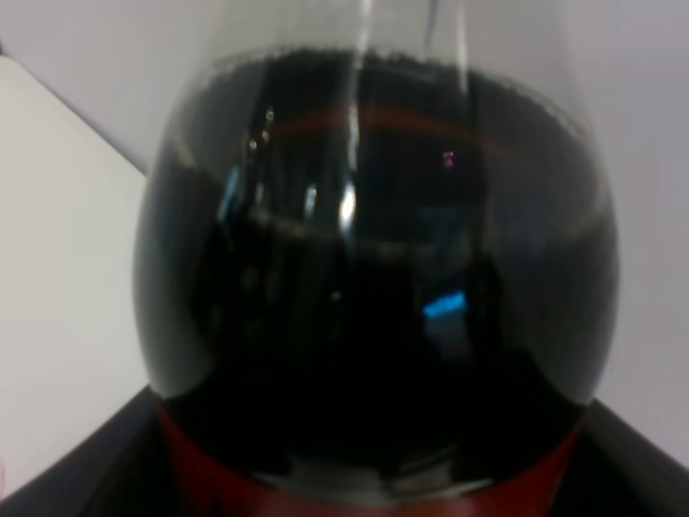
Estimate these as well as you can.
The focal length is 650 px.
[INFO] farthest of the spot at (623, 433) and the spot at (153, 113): The spot at (153, 113)
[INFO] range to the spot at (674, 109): 20.7 cm
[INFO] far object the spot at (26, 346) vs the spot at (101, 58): The spot at (101, 58)
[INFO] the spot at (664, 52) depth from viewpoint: 20.2 cm
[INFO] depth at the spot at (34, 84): 46.7 cm
